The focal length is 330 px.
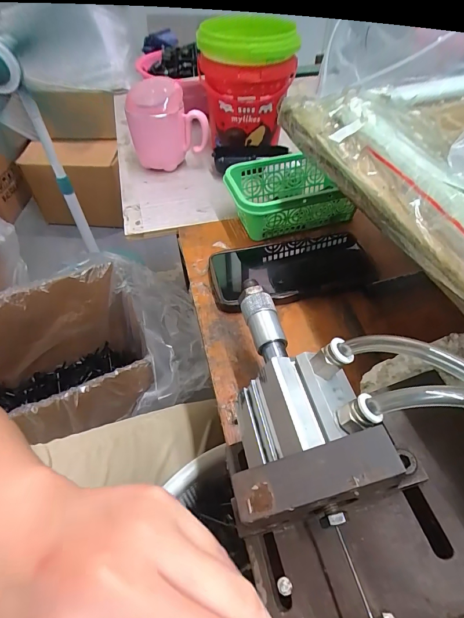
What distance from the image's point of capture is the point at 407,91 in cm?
28.3

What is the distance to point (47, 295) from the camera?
2.389 feet

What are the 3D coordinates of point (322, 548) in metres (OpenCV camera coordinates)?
(0.049, 0.130, 0.182)

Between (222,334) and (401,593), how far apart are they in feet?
0.683

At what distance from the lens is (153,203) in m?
0.448

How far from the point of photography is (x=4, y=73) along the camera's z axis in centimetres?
74.3

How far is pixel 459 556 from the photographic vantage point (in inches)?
6.42

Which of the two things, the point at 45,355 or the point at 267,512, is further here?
the point at 45,355

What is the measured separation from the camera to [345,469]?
0.449 ft

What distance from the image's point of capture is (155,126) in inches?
18.11

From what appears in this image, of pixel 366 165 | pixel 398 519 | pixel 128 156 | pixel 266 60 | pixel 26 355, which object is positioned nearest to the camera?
pixel 398 519

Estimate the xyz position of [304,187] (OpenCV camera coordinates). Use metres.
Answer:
(0.094, -0.159, 0.437)

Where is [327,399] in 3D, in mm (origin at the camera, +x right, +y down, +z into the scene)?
(49, 46, 171)

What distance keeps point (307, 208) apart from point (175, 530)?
32.7 cm

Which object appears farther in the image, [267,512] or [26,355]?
[26,355]

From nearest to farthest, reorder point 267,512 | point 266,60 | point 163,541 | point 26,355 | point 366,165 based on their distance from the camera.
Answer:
point 163,541
point 267,512
point 366,165
point 266,60
point 26,355

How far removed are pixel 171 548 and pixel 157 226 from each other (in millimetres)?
354

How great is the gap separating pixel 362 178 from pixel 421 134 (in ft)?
0.219

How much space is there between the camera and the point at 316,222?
39.3 cm

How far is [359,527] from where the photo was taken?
0.181 meters

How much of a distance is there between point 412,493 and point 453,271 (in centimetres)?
12.0

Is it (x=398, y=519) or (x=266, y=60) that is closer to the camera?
(x=398, y=519)
